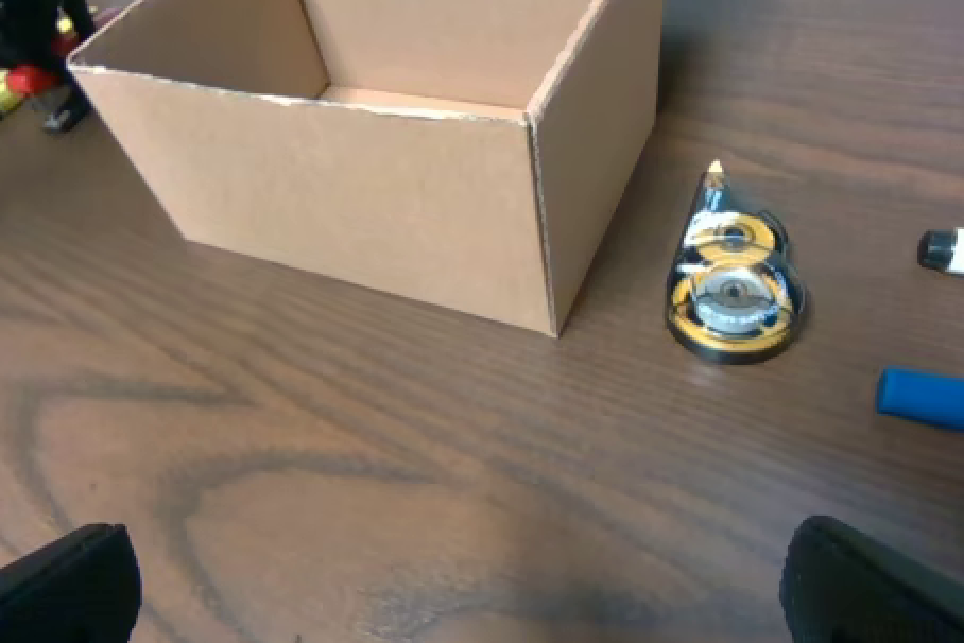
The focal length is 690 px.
Dragging the black cap seen at [937, 240] to the right in the image: toward the centre or away from the centre? away from the centre
Would it be wrong to say the black cap seen at [937, 240] is in the left half of the picture? yes
